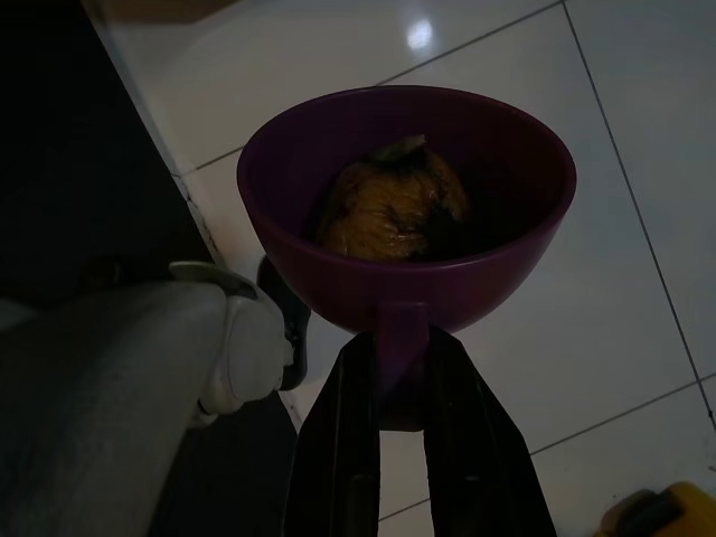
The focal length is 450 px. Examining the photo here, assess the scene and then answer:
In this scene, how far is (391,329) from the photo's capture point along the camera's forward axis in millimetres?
95

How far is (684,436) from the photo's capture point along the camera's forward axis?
65.6cm

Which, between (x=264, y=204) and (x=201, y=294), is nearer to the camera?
(x=264, y=204)

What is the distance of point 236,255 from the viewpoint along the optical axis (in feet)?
2.021

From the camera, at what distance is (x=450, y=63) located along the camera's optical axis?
0.579 metres

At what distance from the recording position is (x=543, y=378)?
2.132 ft

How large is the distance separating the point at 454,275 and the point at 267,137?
2.88 inches

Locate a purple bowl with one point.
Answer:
[407, 200]

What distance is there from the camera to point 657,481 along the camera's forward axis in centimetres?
66.3

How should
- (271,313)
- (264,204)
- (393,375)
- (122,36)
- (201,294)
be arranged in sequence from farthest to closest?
(122,36), (271,313), (201,294), (264,204), (393,375)

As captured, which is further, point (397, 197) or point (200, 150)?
point (200, 150)

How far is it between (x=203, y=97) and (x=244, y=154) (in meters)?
0.520

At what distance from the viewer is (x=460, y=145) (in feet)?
0.530

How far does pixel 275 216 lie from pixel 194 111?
510mm

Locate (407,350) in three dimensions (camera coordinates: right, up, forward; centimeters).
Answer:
(1.1, -1.8, 9.3)

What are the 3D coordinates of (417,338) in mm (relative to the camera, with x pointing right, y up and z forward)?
(13, -16, 94)

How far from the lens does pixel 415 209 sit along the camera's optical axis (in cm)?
14.4

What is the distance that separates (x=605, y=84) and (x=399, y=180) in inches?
22.91
